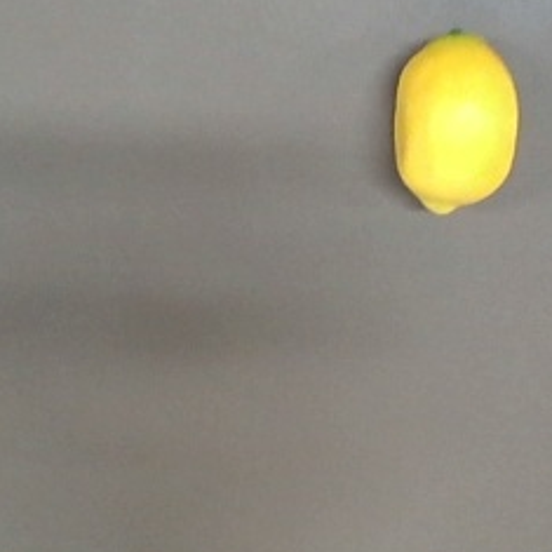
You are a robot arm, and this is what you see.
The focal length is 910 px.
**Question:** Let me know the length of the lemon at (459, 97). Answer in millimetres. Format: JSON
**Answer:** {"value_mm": 87}

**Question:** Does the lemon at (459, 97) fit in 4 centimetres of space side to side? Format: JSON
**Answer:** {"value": false}

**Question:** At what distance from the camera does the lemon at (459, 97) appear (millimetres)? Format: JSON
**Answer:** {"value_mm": 433}

